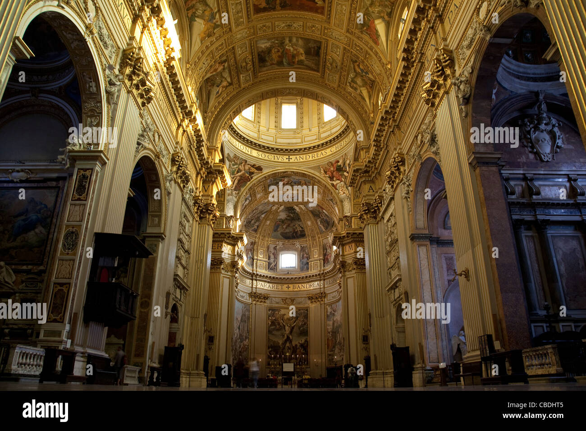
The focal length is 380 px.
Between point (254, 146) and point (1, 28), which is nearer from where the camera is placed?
point (1, 28)

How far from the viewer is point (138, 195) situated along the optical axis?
13.8 meters

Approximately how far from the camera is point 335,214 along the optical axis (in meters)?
30.4

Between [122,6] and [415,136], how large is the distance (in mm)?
9283

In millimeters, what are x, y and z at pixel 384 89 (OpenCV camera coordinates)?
(3776, -5205, 15805)

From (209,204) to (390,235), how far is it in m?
8.41

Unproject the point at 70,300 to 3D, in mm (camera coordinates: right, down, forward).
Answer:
(-4175, 1592, 7191)

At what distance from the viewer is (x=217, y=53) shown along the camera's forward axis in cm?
1669

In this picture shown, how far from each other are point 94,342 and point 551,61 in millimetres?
12637

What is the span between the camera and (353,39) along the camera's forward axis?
1667 centimetres

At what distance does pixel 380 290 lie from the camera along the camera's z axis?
16703mm

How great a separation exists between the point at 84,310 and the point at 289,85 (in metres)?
15.9

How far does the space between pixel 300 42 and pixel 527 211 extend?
12.9m

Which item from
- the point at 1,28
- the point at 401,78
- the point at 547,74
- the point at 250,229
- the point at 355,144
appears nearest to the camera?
the point at 1,28

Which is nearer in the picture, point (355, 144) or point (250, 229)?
point (355, 144)

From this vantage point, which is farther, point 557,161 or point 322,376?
point 322,376

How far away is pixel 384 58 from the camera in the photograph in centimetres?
1527

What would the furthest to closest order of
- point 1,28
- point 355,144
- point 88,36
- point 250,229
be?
1. point 250,229
2. point 355,144
3. point 88,36
4. point 1,28

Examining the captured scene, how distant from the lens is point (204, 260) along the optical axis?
57.3 feet

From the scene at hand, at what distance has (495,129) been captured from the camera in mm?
9859

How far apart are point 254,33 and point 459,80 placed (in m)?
11.2

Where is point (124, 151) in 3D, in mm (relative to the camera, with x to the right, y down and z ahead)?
(-4078, -1552, 9273)

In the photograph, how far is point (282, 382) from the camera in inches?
1045
